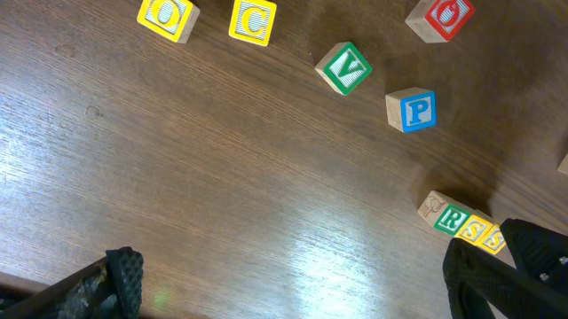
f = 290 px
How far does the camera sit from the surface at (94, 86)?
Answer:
Maybe 241 millimetres.
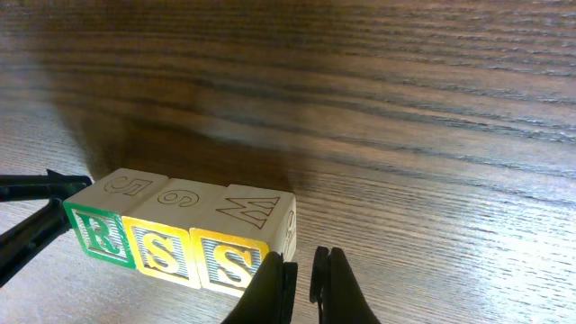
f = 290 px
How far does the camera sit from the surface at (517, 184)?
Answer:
Maybe 91 millimetres.
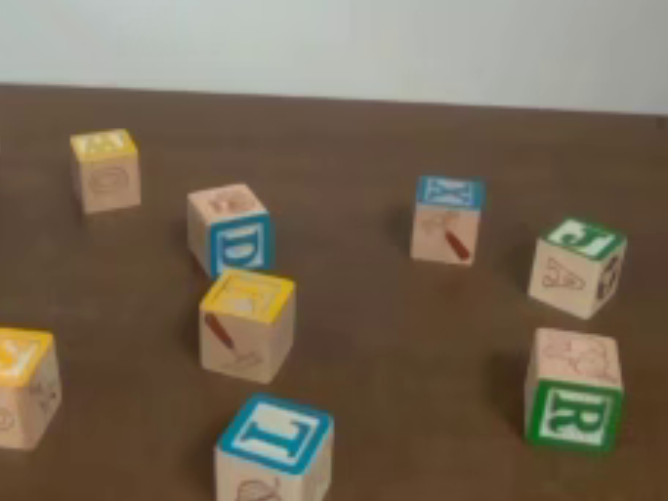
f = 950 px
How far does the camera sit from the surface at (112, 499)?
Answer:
Maybe 325 millimetres.
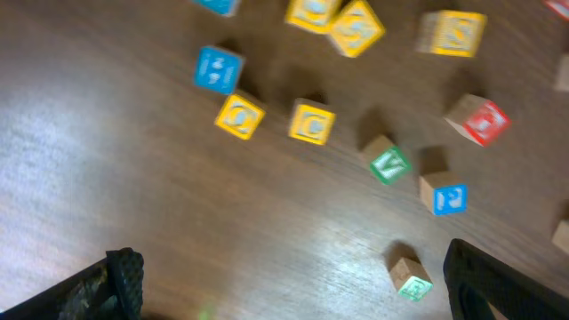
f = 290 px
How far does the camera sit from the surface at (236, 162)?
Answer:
Maybe 292 millimetres.
